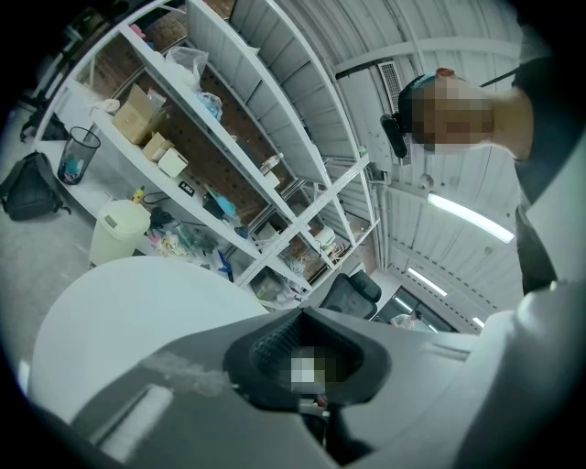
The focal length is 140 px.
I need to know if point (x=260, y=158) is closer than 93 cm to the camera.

No

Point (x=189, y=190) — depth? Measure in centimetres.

About 72.9 cm

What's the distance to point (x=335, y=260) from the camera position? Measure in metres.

About 1.929 m

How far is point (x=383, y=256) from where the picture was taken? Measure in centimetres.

About 344.6 cm

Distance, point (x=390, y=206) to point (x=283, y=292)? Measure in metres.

About 2.576 m

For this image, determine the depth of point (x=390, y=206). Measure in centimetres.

About 243.8 cm

